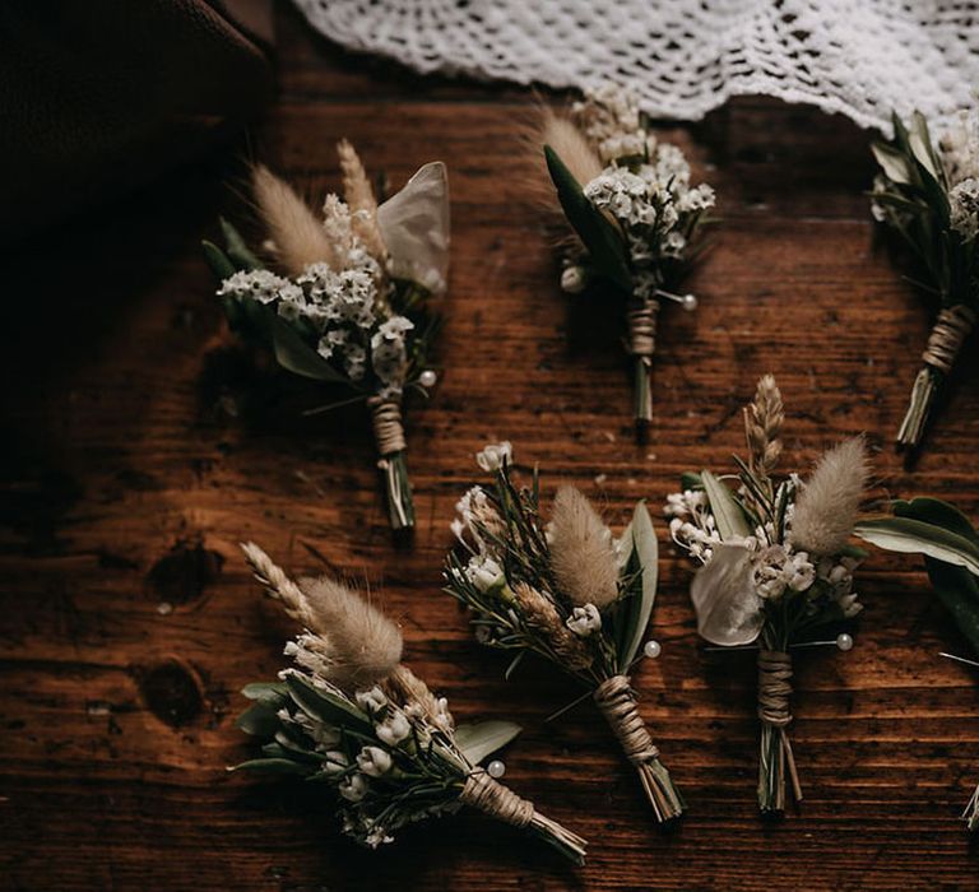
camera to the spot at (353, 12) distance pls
18 in
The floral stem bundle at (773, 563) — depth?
16 in
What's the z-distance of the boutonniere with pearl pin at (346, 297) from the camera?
16 in
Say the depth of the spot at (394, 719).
16 in
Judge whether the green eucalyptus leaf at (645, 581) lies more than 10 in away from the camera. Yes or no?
Yes
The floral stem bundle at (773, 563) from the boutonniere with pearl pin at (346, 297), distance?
5 in
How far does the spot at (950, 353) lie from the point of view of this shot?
17 in
